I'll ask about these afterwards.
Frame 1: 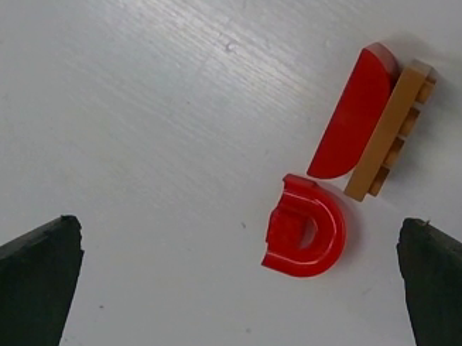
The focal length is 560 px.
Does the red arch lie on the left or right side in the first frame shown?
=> Right.
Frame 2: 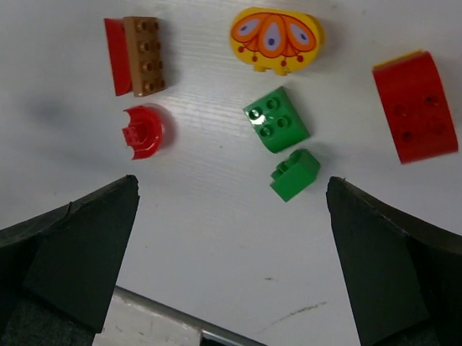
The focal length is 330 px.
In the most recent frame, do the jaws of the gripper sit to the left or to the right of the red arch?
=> Right.
